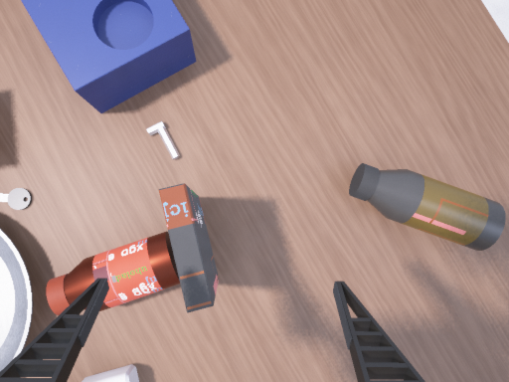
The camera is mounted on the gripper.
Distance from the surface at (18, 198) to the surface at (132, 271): 0.129 m
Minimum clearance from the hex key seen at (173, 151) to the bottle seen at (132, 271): 0.065 m
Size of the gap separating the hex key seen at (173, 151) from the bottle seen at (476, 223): 0.154 m
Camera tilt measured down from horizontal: 83°
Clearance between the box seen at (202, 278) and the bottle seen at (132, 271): 0.012 m
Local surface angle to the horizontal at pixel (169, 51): 90°
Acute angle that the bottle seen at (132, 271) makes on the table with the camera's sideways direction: 19°
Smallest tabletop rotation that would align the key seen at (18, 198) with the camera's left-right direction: 4°
